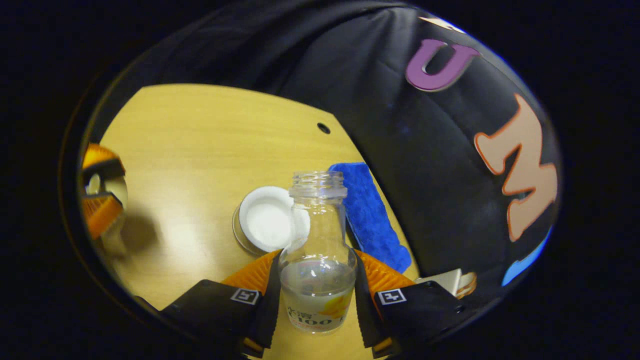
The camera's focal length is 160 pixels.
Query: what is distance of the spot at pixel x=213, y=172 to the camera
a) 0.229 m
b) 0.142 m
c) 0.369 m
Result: a)
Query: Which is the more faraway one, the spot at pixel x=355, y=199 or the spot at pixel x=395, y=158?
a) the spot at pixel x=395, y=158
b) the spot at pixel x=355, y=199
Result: a)
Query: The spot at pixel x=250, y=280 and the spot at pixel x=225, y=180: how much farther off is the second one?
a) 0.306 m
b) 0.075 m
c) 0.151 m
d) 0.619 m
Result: c)
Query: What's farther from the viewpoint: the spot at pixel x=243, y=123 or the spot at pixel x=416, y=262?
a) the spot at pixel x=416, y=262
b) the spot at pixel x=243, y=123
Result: a)
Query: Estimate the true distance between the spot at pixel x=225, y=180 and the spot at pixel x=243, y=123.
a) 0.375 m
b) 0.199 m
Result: b)
